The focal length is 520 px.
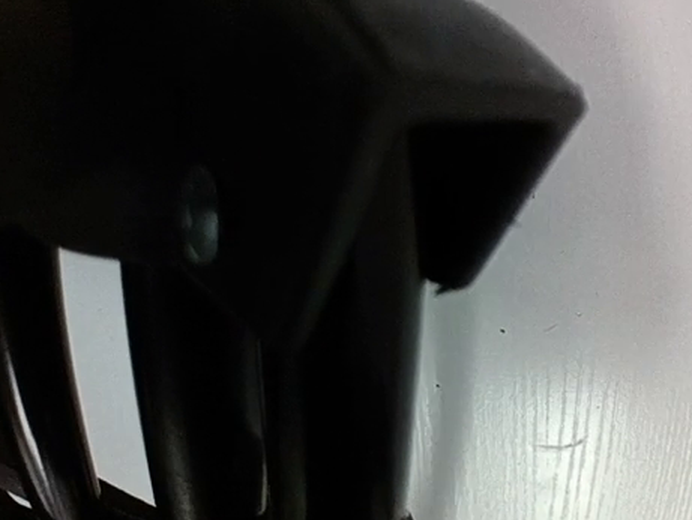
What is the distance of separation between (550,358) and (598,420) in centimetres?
2.8

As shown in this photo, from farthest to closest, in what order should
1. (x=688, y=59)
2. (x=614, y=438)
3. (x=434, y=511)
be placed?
(x=434, y=511)
(x=614, y=438)
(x=688, y=59)

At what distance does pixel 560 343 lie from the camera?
0.527 feet

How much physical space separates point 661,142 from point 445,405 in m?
0.117

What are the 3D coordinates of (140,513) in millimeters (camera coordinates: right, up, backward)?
(-41, -50, -88)

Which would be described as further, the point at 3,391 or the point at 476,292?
the point at 476,292

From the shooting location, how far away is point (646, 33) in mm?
139

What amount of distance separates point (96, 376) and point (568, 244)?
0.242 m

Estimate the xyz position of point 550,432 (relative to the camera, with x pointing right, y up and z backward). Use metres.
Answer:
(0.071, -0.060, -0.164)

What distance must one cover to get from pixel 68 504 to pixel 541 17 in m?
0.188

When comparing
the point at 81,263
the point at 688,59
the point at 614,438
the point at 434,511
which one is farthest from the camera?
the point at 81,263

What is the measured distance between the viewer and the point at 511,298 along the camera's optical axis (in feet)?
0.547

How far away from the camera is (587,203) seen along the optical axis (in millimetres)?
154

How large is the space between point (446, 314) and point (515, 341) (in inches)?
1.02

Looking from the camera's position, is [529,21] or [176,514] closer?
[176,514]

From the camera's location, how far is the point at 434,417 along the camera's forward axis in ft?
0.594

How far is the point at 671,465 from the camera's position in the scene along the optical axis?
0.146 metres

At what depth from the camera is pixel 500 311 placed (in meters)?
0.169

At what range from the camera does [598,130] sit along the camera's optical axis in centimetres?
15.0

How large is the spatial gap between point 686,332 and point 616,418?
1.48 inches

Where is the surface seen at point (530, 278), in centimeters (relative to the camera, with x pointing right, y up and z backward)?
(6.1, -0.6, -16.4)

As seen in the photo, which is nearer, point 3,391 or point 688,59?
point 3,391

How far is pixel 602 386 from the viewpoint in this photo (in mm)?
155
